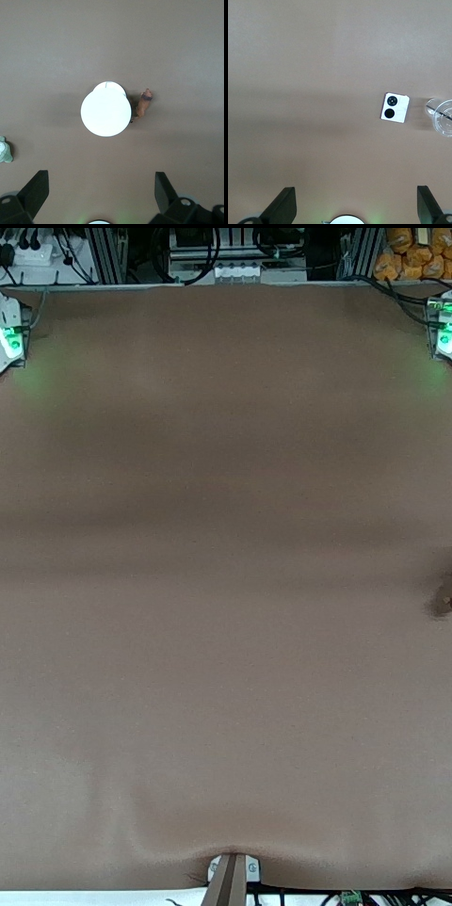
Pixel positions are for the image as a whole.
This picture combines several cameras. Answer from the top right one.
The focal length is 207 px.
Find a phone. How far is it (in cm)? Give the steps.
Position in the image: (395, 107)
Opposite edges: (392, 120), (397, 94)
Size in pixels = √((397 − 392)² + (120 − 94)²) = 26 px
True size ≈ 8.5 cm
Distance from the camera = focal length × true size ÷ size in pixels = 207 × 8.5 ÷ 26 = 67.7 cm
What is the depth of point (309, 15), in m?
0.583
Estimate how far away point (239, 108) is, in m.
0.640
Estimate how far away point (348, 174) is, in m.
0.701
